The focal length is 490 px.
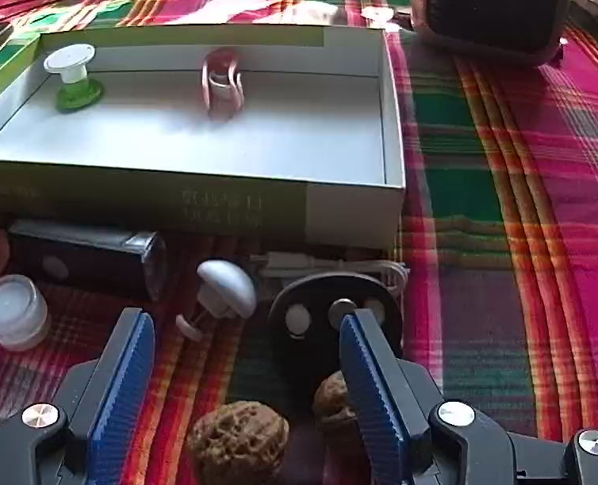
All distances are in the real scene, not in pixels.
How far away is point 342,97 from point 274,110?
1.65 inches

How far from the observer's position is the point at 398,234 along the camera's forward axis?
0.693 ft

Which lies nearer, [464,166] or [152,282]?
[152,282]

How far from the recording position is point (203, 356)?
172 millimetres

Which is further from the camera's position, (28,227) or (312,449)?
(28,227)

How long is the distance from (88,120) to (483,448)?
0.271 meters

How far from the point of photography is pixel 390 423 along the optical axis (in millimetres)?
82

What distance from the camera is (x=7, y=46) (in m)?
0.354

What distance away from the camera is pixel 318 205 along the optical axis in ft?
0.610

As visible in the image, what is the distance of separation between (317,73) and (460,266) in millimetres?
162

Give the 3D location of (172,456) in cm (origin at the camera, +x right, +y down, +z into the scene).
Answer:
(-3.9, 7.1, 14.6)

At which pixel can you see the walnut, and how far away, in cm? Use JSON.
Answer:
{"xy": [239, 448], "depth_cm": 12.4}

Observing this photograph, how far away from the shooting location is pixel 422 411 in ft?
0.274

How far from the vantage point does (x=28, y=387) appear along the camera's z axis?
0.158 metres

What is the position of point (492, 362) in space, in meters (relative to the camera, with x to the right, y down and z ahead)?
(0.073, 0.046, 0.170)

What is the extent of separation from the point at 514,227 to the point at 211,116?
0.568ft

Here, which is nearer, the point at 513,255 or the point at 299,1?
the point at 513,255

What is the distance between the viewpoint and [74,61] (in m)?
0.256
